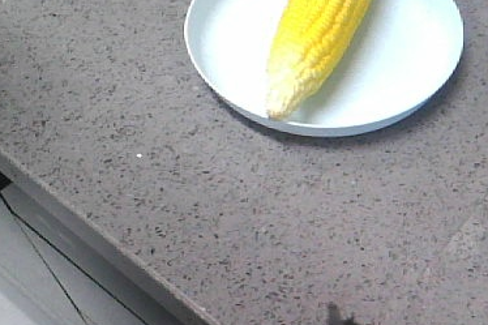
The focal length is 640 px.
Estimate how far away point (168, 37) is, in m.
0.445
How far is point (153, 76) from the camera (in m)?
0.424
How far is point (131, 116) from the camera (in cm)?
40.3
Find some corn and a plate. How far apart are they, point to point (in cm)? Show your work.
Corn: pixel (329, 0), depth: about 39.8 cm
Plate: pixel (402, 55), depth: about 43.5 cm
Gap across the image: about 5.6 cm
Depth gap = 43.5 - 39.8 = 3.7 cm
Straight-line distance = sqrt(gap across the image^2 + depth gap^2) = sqrt(5.6^2 + 3.7^2) = 6.7 cm
